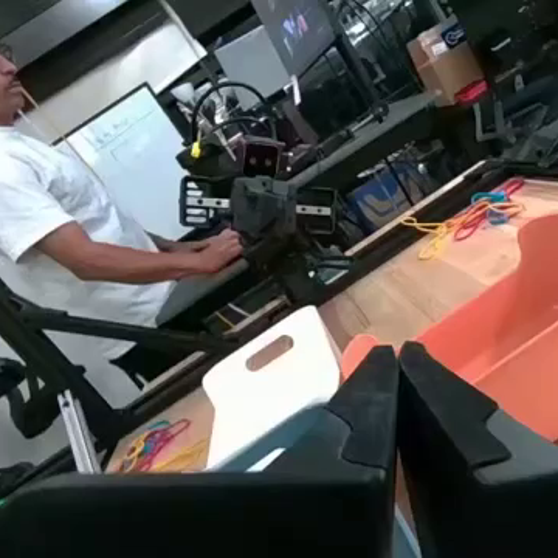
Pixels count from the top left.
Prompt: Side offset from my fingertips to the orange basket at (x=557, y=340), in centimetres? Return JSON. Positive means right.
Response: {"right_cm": 9.9}

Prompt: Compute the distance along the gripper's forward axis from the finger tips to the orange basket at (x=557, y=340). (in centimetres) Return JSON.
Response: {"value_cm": 14.8}

